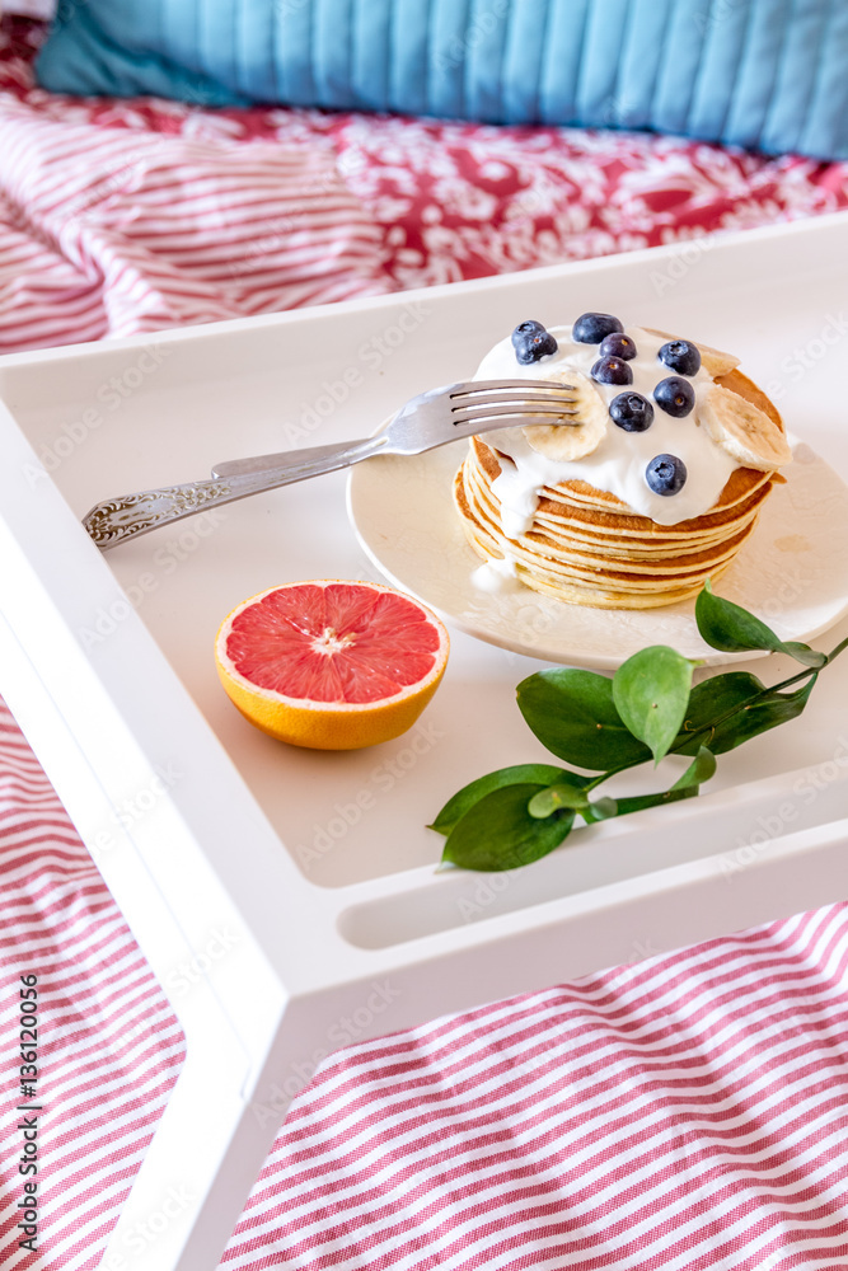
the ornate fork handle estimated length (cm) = 12.1
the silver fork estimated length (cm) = 20.0
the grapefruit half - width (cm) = 8.2
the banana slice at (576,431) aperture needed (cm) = 3.2
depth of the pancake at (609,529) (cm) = 73.8
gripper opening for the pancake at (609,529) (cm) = 11.3
